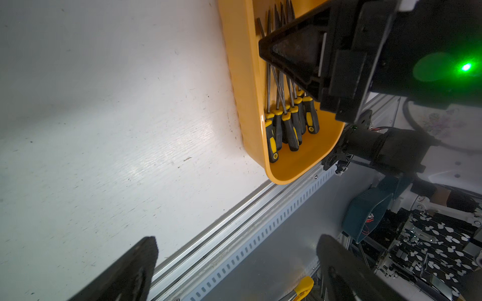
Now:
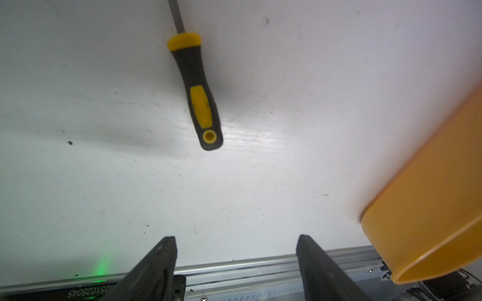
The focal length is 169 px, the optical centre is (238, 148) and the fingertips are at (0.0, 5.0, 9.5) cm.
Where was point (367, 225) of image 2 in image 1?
[248, 148]
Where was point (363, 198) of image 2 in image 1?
[227, 127]
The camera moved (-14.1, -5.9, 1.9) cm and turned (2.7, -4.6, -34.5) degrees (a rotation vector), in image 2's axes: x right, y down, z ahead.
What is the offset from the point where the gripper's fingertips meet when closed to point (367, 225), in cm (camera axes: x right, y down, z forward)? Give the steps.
Match in image 1: (248, 148)
Lens distortion: small
With the camera's turn undone = (248, 148) rotated by (-2.7, 4.6, 34.5) degrees = (257, 165)
Disparity in x = 257 − 367 = -110 px
Pixels from centre = 257 − 238 = 19 px
Depth = (focal length × move right − pixels from centre × move ahead) ÷ disparity = (169 × (-14.1) − 19 × 1.9) ÷ (-110) = (-2382.9 − 36.1) ÷ (-110) = -2419 ÷ (-110) = 22.0 cm
Right of the camera ≈ 16.9 cm
Down from the camera ≈ 9.5 cm
From the fingertips = (right, down, depth) − fingertips = (16.9, 9.5, 22.0) − (0.0, 5.0, 9.5) = (16.9, 4.5, 12.5) cm
Between the fingers? no
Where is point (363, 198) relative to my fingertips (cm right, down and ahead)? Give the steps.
Match in image 1: (227, 127)
Lens distortion: small
With the camera's turn undone = (227, 127) rotated by (-2.7, 4.6, 34.5) degrees = (251, 136)
Disparity in x = 251 − 363 = -112 px
Pixels from centre = 251 − 238 = 13 px
Depth = (focal length × move right − pixels from centre × move ahead) ÷ disparity = (169 × (-14.1) − 13 × 1.9) ÷ (-112) = (-2382.9 − 24.7) ÷ (-112) = -2407.6 ÷ (-112) = 21.5 cm
Right of the camera ≈ 16.0 cm
Down from the camera ≈ 5.9 cm
From the fingertips = (right, down, depth) − fingertips = (16.0, 5.9, 21.5) − (0.0, 5.0, 9.5) = (16.0, 0.9, 12.0) cm
Between the fingers? no
